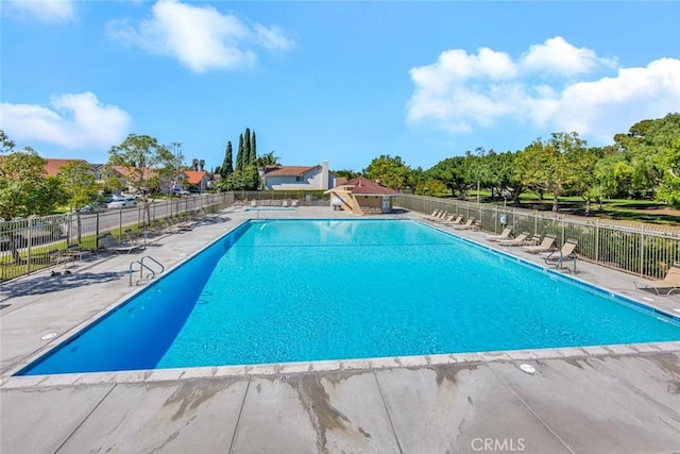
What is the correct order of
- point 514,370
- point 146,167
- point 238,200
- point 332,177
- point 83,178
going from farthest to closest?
1. point 332,177
2. point 238,200
3. point 146,167
4. point 83,178
5. point 514,370

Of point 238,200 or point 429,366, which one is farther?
point 238,200

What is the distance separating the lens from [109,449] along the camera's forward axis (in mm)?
3432

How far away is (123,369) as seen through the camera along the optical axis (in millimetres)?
5707

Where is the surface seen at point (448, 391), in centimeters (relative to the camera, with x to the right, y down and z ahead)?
(129, 195, 442)

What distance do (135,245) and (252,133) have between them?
54704mm

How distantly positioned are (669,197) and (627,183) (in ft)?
69.0

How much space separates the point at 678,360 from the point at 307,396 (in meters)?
5.29

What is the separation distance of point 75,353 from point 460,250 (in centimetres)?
1386

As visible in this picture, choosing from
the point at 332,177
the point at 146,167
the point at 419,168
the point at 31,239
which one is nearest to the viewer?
the point at 31,239

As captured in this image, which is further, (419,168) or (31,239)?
(419,168)

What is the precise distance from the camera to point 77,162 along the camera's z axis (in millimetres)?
14305

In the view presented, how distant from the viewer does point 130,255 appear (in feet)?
41.4

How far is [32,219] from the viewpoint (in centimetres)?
996

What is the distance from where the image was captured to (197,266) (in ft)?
40.8

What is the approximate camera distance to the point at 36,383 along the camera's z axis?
15.0 ft

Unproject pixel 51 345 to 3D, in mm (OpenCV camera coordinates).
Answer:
(-4368, 1786, 5660)

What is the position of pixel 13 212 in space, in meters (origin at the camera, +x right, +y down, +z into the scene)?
(-8.73, -0.40, 9.98)

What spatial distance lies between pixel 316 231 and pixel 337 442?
19.2 m

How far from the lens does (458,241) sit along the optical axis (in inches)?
717

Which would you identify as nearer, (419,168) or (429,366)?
(429,366)

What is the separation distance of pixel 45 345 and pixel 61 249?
7.02 m

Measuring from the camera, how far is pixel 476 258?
14297mm
